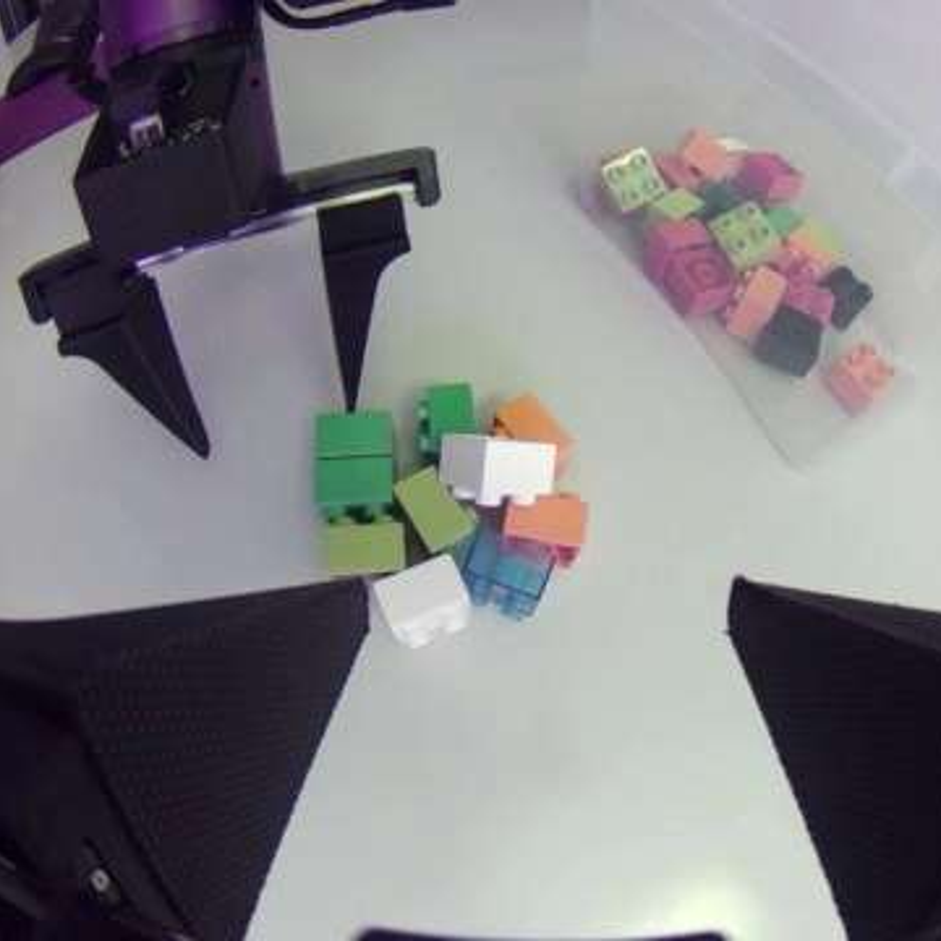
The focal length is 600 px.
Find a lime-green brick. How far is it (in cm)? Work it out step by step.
Location: (443, 521)
Endpoints: (413, 475), (457, 540)
Size in the image = sqrt((457 - 413)^2 + (540 - 475)^2) = 78 px
Actual size ≈ 3.1 cm
Depth = focal length * actual size / size in the image = 600 * 3.1 / 78 = 23.8 cm
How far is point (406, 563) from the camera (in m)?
0.23
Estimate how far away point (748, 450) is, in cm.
29.5
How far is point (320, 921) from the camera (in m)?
0.16
